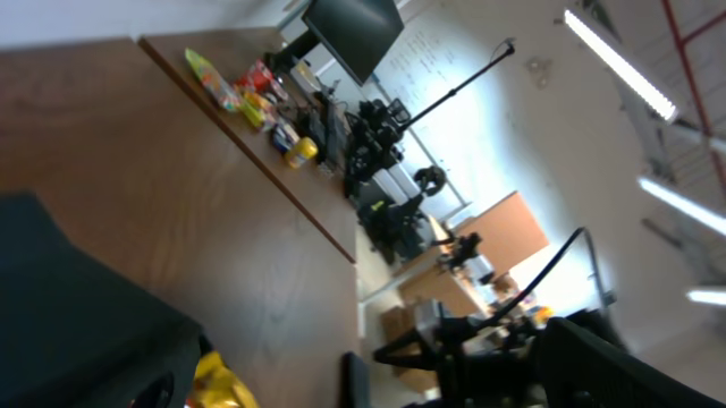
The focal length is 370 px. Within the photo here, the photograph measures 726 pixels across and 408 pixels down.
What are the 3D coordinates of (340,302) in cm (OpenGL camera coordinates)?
(-6.1, -24.0, -90.7)

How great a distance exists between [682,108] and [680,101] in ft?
0.208

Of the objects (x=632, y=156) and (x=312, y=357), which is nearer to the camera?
(x=312, y=357)

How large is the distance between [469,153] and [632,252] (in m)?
2.330

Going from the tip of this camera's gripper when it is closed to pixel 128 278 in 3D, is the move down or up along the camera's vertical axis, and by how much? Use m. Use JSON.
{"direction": "down", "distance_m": 0.058}

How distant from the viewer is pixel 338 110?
1.996m

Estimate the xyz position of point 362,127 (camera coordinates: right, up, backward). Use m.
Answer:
(-0.013, 0.323, -1.544)

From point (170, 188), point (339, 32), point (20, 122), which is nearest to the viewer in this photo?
point (20, 122)

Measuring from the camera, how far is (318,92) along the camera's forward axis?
6.371 ft

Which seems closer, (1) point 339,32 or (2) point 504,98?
(1) point 339,32

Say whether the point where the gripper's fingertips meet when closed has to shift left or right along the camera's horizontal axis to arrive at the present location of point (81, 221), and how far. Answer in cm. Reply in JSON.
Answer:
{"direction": "left", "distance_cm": 34.5}

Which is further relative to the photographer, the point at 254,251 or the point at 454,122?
the point at 454,122

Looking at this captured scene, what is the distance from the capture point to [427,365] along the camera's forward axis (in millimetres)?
460

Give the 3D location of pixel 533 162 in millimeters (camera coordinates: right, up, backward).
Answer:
(1906, 476, -4164)

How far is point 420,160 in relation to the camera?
4.310 meters

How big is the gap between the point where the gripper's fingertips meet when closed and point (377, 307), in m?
3.216

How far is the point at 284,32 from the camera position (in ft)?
7.765

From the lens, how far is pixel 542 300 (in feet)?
15.745

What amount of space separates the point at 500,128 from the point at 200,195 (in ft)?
12.958

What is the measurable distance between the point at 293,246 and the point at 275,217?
0.082 metres

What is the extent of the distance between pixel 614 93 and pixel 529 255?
190.9cm

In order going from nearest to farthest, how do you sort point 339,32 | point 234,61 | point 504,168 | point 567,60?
point 234,61 < point 339,32 < point 567,60 < point 504,168

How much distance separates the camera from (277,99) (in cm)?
114.2

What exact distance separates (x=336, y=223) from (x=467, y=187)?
11.284ft

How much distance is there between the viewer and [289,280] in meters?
0.769

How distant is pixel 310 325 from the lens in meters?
0.733

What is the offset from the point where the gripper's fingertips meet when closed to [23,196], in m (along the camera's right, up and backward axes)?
(-0.377, 0.042, -0.307)
